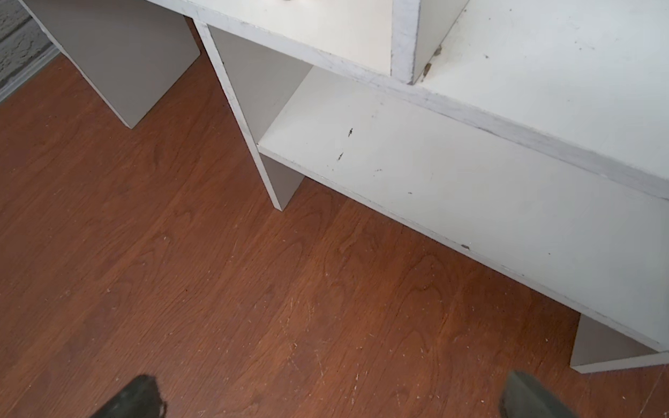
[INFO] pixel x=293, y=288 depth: 37.2 cm
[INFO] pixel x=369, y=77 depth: 16.7 cm
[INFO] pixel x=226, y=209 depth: 41.3 cm
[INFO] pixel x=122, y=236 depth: 40.7 cm
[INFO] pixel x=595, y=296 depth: 23.6 cm
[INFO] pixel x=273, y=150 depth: 29.9 cm
